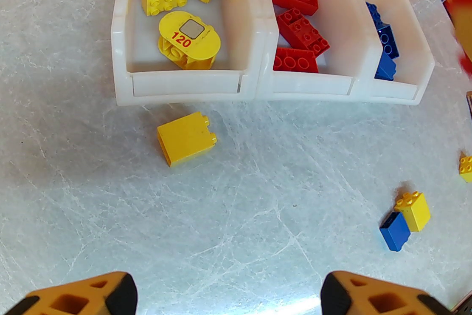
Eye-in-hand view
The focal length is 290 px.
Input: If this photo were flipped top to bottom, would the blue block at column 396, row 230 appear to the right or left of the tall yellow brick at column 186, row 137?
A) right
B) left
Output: A
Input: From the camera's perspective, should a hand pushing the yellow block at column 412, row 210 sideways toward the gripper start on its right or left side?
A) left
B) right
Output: B
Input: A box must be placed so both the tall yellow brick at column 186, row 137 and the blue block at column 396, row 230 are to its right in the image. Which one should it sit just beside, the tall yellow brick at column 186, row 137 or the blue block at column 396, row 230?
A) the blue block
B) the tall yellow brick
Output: B
